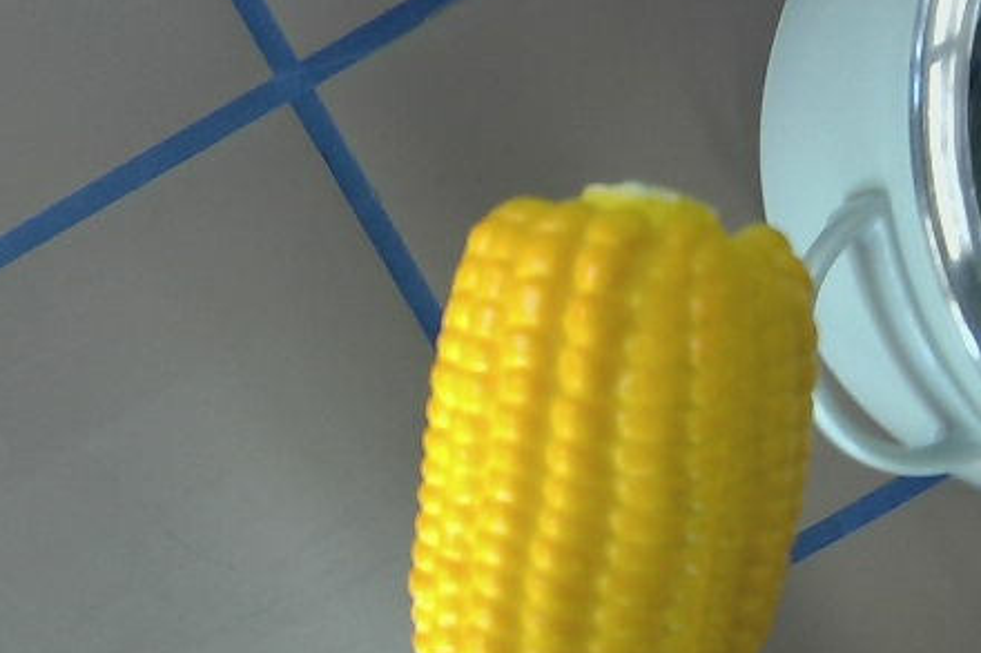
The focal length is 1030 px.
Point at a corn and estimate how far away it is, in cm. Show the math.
Position in the image: (618, 442)
Edges: (414, 540), (782, 577)
Size in the image = sqrt((782 - 414)^2 + (577 - 540)^2) = 370 px
Actual size: about 4.9 cm
Depth = focal length * actual size / size in the image = 1030 * 4.9 / 370 = 13.6 cm
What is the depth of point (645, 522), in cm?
12.4
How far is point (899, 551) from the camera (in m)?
0.390
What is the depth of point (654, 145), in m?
0.368
